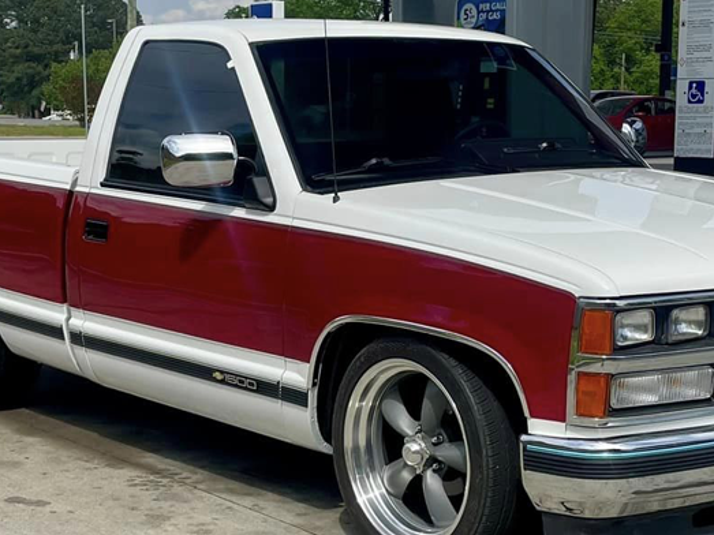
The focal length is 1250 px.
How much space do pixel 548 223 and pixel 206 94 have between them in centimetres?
173

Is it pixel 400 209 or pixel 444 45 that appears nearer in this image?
pixel 400 209

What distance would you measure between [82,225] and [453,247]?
215 cm

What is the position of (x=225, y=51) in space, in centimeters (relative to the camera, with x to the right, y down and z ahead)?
(-53, -88, 506)

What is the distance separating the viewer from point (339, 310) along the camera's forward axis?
428 cm

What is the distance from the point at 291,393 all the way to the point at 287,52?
1.40 m

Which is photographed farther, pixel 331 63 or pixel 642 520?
pixel 331 63

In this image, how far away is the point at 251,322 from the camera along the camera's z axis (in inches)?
183

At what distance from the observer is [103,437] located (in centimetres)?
603

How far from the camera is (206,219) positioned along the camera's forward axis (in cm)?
481

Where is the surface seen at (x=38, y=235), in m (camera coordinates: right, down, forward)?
(-1.44, -0.15, 5.73)

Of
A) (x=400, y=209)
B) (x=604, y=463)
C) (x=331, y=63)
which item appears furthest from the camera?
(x=331, y=63)

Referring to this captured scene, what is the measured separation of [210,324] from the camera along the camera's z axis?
4.82m

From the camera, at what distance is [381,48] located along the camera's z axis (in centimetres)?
517

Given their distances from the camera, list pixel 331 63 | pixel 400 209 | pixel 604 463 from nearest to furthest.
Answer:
pixel 604 463, pixel 400 209, pixel 331 63

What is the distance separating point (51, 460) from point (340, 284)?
2.04 metres

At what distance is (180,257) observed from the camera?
4.92m

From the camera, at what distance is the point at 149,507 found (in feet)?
16.3

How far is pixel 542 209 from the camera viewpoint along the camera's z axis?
424 cm

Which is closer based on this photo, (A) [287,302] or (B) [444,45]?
(A) [287,302]

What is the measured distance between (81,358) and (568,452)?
266cm

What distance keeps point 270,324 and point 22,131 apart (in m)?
50.0

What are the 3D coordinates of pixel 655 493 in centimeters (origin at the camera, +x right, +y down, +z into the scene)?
(87, 66, 364)
